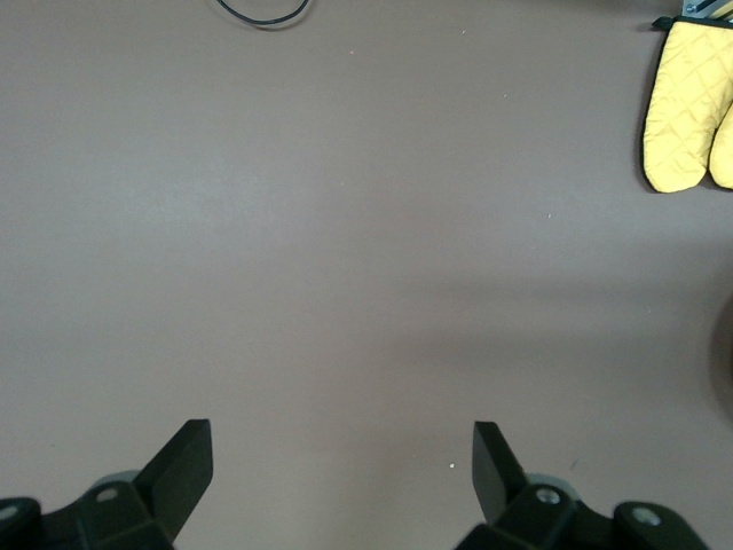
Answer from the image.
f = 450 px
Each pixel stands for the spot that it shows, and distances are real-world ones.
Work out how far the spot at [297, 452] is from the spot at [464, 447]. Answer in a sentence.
The straight-line distance between the spot at [297, 452] and the spot at [464, 447] is 24.8 centimetres.
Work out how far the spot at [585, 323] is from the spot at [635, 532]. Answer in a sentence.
The straight-line distance between the spot at [585, 323] and the spot at [635, 532] is 62.1 centimetres.
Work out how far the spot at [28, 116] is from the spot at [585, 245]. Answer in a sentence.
The straight-line distance between the spot at [28, 116] and the spot at [585, 245] is 79.0 centimetres.
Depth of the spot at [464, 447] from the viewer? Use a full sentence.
The distance between the camera and the spot at [464, 447] comes out to 66.2 centimetres.
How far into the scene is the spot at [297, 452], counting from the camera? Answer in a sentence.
The range from the camera to the spot at [297, 452] is 64.9 centimetres.
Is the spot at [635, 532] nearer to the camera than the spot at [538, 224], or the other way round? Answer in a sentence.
Of the spot at [538, 224] and the spot at [635, 532], the camera is closer to the spot at [635, 532].
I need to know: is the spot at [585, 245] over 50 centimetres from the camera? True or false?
True
